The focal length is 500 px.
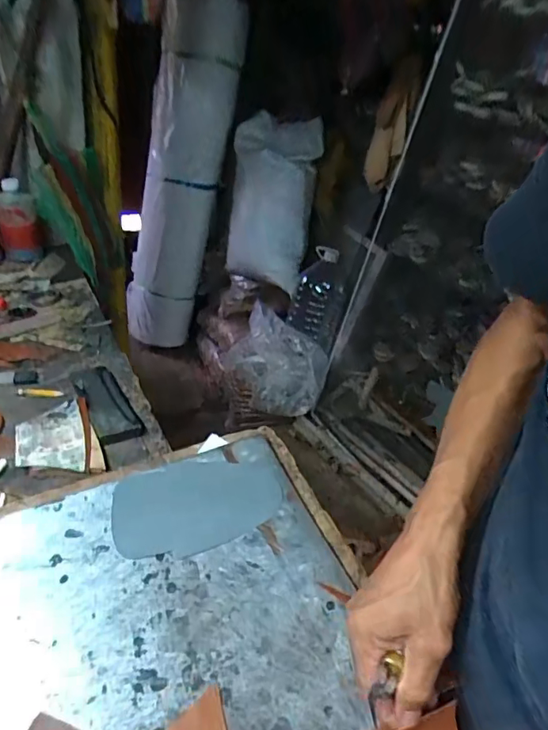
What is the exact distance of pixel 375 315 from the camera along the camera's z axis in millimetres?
1848

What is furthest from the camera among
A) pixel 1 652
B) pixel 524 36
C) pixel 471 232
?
pixel 471 232

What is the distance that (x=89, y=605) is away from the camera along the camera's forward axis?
0.418 meters

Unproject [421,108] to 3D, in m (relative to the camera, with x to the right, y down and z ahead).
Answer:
(0.424, -0.736, 1.432)

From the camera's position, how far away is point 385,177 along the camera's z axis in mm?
1758

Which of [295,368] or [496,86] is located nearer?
[496,86]

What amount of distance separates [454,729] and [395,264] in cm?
156.0

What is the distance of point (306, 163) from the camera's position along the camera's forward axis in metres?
1.875

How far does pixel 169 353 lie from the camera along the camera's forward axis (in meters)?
2.231

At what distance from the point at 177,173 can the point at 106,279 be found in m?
0.925

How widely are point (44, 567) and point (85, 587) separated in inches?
1.76

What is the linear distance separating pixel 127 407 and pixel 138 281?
1.586 metres

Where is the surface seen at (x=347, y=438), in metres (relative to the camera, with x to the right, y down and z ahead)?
(0.267, 0.267, 1.818)

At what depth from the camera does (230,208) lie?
2030 mm

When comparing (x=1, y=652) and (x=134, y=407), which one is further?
(x=134, y=407)

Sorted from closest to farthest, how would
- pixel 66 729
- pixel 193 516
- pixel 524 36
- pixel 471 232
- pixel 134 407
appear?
pixel 66 729 < pixel 193 516 < pixel 134 407 < pixel 524 36 < pixel 471 232

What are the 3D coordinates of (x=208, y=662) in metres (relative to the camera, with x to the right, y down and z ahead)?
(-0.051, 0.232, 0.389)

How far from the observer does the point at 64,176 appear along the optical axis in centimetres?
97.3

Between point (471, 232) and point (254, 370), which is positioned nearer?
point (471, 232)

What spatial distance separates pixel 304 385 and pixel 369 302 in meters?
0.386

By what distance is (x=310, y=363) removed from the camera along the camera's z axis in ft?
5.793

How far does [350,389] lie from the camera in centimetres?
189.1

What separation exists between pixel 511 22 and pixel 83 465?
4.737 feet
